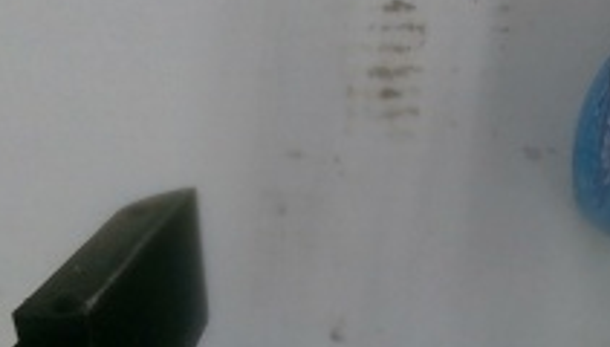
<question>Which is nearer in depth, pixel (553, 96) or pixel (18, 7)?</question>
<answer>pixel (553, 96)</answer>
<question>is the camera less than 0.22 m away from pixel (250, 96)</question>
<answer>nope</answer>
<question>Tell me the distance from the viewpoint to pixel (406, 261). Give it in metres. Number only.</question>
<answer>0.335</answer>
<question>I'd like the distance from the camera to pixel (313, 279). Give it in metres. Number only.</question>
<answer>0.349</answer>
<question>What is the distance between the camera and pixel (510, 290), in metres? Number only.</question>
<answer>0.321</answer>
